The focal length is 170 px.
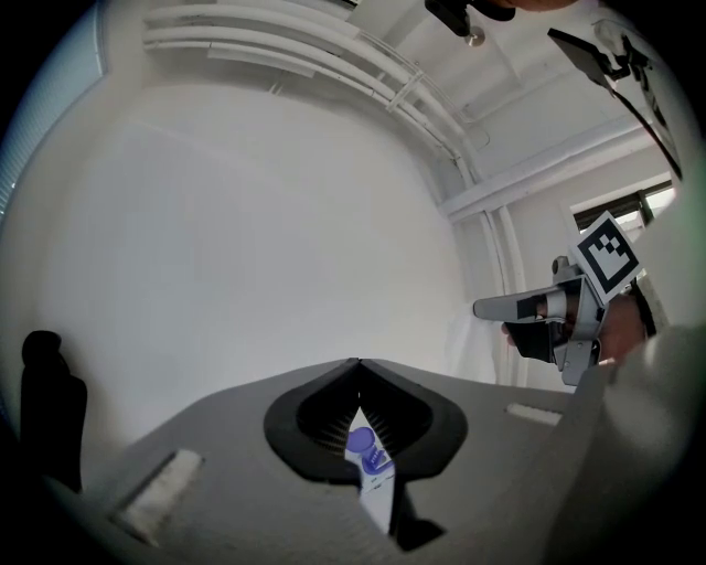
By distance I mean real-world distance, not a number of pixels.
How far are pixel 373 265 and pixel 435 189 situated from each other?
4.271 feet

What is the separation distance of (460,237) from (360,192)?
4.174 ft

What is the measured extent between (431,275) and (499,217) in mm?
937

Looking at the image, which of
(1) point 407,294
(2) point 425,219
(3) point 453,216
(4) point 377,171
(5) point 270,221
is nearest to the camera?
(5) point 270,221

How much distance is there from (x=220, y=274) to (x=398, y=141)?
6.114ft

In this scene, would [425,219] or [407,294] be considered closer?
[407,294]

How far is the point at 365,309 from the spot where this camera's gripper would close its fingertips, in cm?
66.2

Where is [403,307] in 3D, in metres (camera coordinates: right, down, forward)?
(0.270, 0.158, 0.896)

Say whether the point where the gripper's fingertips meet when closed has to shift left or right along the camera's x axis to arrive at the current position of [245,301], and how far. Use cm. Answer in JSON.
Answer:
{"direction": "left", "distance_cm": 38.5}

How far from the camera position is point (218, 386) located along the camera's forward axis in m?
0.40

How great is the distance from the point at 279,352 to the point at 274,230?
0.47 metres

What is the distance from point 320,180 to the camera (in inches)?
30.69

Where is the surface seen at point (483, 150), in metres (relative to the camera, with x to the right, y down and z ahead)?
(1.340, -1.334, 1.207)

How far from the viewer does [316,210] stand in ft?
2.41

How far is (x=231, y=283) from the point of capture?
499mm

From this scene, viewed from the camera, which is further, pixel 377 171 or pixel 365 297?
pixel 377 171

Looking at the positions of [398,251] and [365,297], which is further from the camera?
[398,251]

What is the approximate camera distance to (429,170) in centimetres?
155.8

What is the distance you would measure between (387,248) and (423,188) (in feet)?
2.95

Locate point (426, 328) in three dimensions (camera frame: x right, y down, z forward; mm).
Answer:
(448, 310, 971)

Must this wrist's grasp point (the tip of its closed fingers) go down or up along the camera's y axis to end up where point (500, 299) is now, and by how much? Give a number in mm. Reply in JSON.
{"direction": "up", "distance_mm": 30}

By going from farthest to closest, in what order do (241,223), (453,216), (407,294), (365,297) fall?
(453,216) → (407,294) → (365,297) → (241,223)

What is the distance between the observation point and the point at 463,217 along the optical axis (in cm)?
142.1

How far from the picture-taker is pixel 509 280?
1.11 meters

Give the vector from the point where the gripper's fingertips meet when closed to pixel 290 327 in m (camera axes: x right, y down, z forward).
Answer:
(-0.243, 0.125, 0.469)

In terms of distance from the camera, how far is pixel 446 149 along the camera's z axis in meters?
1.33

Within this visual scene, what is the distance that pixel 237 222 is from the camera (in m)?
0.54
